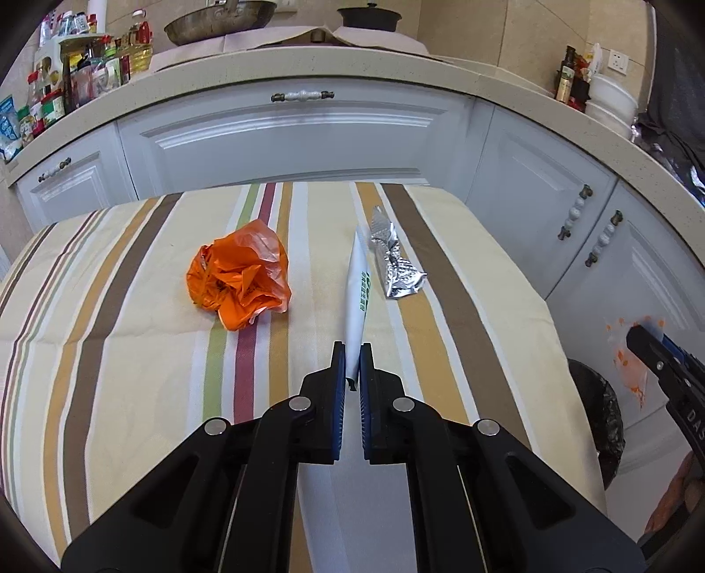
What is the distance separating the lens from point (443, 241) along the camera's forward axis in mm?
249

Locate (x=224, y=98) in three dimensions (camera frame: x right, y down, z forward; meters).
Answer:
(-0.239, -0.344, 0.373)

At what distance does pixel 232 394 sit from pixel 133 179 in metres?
0.568

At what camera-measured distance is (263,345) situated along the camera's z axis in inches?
6.32

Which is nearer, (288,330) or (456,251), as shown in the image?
(288,330)

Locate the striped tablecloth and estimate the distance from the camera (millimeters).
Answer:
[132, 353], 141 millimeters

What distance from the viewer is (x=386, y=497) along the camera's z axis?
10.5 cm

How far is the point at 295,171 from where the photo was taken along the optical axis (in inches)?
21.26

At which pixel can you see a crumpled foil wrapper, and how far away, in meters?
(392,262), 0.200 meters

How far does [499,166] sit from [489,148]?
0.180 ft

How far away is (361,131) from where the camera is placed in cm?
51.5

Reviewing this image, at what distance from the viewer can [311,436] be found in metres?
0.070

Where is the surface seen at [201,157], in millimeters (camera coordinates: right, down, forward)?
(-307, -258, 443)

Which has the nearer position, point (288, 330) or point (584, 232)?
point (288, 330)

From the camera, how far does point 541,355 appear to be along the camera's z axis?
0.166m

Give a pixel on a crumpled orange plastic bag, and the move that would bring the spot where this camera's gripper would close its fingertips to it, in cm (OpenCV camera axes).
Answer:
(240, 280), offset (-6.0, -3.7, 0.6)

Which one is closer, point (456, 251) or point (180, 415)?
point (180, 415)

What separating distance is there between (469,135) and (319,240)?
579mm

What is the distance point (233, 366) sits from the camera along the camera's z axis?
0.148 m

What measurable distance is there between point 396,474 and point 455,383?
6.7 cm
